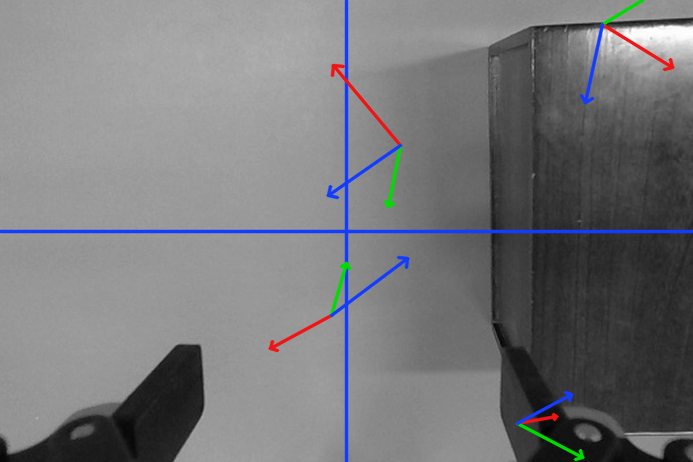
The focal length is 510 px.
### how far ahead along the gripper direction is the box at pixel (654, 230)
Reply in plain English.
Only counting the approach direction, the box at pixel (654, 230) is forward of the fingertip plane by 237 mm.

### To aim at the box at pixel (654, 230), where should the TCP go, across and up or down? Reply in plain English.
The gripper is lined up with the box at pixel (654, 230) once it moves 224 mm to the right and 3 mm up.

